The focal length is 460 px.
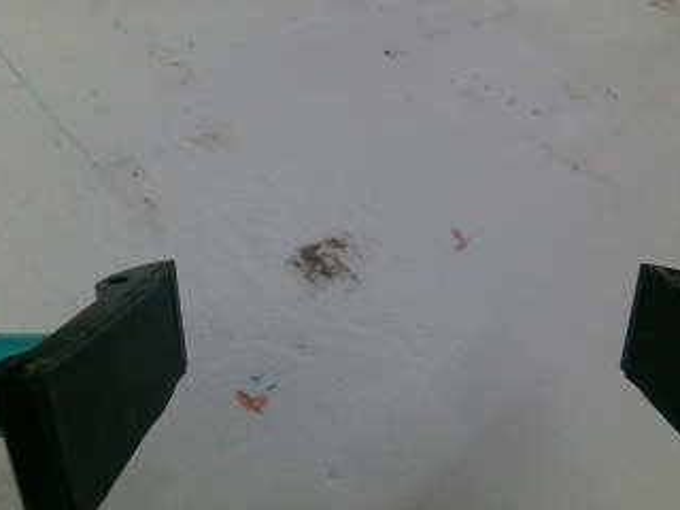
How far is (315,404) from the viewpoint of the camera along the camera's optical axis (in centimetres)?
13.1

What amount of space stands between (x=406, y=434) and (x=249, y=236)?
84 millimetres

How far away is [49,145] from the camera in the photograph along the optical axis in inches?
6.83

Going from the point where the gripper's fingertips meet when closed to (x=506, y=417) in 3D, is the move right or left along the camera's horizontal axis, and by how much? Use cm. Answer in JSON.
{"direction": "right", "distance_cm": 3.7}

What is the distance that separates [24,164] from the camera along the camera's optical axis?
6.53 inches

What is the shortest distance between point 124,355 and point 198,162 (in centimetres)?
12.3

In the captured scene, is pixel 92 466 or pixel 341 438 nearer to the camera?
pixel 92 466

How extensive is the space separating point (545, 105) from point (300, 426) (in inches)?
9.05

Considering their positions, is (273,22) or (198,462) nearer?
(198,462)

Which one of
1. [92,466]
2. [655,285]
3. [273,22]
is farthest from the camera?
[273,22]

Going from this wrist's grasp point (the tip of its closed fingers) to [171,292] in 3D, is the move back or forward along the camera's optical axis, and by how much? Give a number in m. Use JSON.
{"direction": "back", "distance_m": 0.024}

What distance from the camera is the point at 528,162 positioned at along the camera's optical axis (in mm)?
222

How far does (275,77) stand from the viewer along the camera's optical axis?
22.8cm

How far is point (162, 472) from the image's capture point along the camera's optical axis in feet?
0.374

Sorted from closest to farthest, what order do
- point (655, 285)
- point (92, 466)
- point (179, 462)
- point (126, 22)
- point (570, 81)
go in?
point (92, 466) < point (655, 285) < point (179, 462) < point (126, 22) < point (570, 81)

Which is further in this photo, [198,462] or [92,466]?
[198,462]

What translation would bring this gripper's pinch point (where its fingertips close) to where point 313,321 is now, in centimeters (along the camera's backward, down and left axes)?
(-3.4, 1.4, 2.2)

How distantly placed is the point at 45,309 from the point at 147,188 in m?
0.055

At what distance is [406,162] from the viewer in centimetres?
20.5

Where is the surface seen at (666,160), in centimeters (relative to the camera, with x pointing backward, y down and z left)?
(-25.0, -5.3, -18.3)

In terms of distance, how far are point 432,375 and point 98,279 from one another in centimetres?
10.7

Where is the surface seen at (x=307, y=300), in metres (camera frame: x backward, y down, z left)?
(-0.152, 0.015, 0.011)

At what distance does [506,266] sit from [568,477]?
7.6cm

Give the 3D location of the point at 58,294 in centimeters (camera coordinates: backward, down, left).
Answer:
(-13.8, 1.2, 8.3)

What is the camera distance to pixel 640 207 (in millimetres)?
218

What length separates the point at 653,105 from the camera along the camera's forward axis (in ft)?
0.948

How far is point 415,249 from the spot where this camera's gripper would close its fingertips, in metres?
0.063
